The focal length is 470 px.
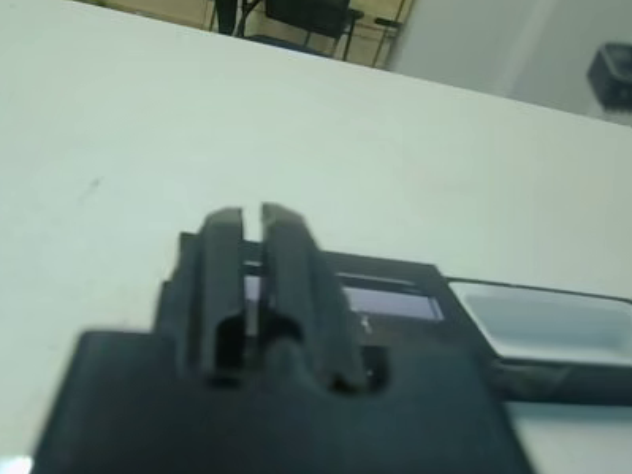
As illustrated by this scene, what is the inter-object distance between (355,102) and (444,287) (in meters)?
0.37

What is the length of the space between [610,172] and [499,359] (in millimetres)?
468

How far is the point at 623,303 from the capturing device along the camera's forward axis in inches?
9.14

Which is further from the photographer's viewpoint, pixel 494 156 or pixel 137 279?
pixel 494 156

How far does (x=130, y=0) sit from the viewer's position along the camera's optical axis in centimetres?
249.0

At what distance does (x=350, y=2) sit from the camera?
110.18 inches

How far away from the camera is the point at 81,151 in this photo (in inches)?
10.17

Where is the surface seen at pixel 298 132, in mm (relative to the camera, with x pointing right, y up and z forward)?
(-15, 86, 392)

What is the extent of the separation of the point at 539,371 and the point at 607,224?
10.79 inches

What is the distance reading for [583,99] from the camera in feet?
9.42

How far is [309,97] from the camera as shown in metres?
0.49

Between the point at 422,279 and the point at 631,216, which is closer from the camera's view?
the point at 422,279

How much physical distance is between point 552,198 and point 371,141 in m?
0.15

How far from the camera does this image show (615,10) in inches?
105.27

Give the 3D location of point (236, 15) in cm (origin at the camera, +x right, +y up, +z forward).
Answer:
(-38.9, 108.6, 229.7)

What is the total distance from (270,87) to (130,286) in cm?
35.5

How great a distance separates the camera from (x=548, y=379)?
0.597ft

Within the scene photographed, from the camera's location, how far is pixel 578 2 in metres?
2.62

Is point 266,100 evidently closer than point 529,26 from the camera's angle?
Yes

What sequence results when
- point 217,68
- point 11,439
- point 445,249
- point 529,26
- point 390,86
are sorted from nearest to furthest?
point 11,439
point 445,249
point 217,68
point 390,86
point 529,26

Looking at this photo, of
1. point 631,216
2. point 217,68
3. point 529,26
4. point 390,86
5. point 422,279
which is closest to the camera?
point 422,279

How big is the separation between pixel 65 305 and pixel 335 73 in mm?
528

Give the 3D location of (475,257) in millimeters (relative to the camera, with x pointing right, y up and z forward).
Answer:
(91, -12, 284)
